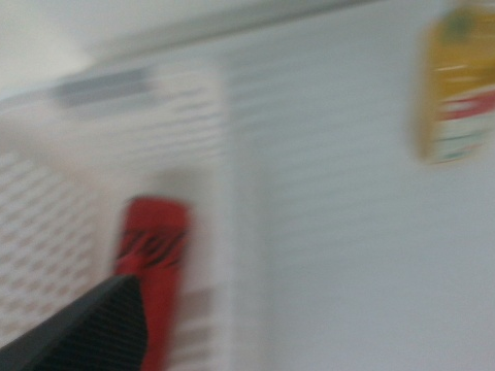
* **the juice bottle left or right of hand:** right
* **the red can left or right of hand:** left
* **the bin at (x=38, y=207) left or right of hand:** left
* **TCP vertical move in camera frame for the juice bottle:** up
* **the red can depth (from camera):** 0.374m
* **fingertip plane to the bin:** 0.240m
